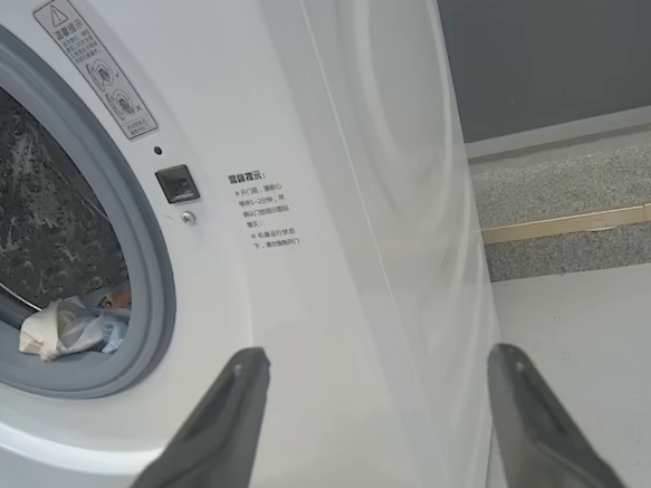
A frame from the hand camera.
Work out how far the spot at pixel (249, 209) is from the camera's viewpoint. Approx. 0.328 metres.
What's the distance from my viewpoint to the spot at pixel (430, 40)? Approx. 0.584 metres.
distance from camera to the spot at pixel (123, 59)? Approx. 0.327 metres.
